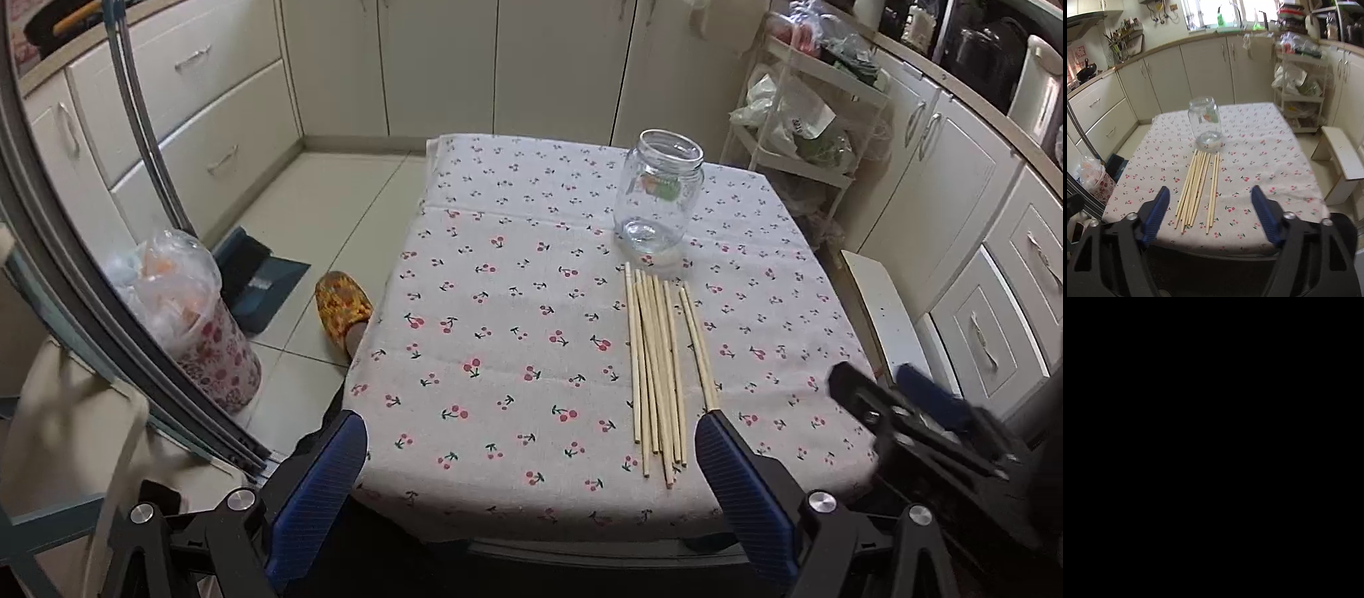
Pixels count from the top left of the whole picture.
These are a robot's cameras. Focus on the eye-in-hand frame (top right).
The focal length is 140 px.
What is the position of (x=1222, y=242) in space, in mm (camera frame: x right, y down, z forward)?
(14, 159, 200)

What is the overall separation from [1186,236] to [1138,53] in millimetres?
1921

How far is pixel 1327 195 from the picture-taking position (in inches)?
22.22

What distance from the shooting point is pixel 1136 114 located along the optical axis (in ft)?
4.552

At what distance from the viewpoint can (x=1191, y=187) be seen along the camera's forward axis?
1.009ft

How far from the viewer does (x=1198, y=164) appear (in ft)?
1.187

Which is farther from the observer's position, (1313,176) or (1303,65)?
(1303,65)

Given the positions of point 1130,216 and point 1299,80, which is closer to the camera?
point 1130,216

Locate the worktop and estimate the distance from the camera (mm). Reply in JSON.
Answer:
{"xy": [1266, 160], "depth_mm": 328}

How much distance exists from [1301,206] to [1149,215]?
10.08 inches

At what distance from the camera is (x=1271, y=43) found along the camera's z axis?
668mm

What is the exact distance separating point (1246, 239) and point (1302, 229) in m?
0.174

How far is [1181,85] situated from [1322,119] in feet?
3.945

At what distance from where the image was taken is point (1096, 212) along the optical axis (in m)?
0.455

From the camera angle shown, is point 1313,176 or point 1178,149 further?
point 1178,149

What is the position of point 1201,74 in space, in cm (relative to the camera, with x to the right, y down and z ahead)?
(-10.8, -60.2, 103.3)

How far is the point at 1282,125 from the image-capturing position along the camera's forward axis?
16.34 inches

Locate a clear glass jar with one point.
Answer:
[1206,123]

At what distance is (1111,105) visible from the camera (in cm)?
104.7
